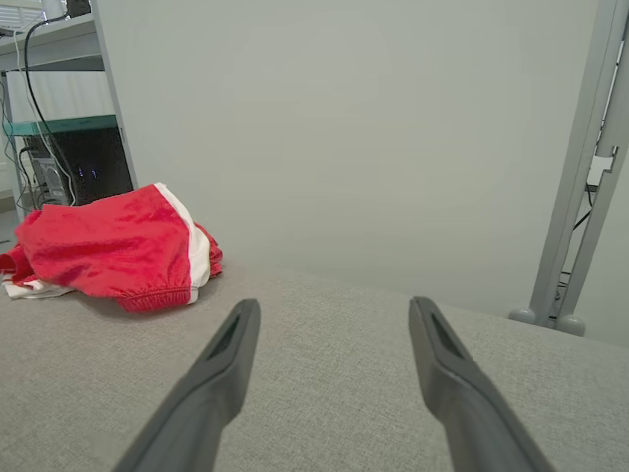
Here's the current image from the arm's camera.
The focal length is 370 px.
Farther one, the garment at (110, 251) or pixel (303, 206)?
Pixel (303, 206).
Depth of pixel (311, 143) from the viewer? (in cm) Roughly is fine.
About 68 cm.
How far back from the lens is pixel (532, 261)? (in cm) Roughly is fine.
56 cm, roughly.
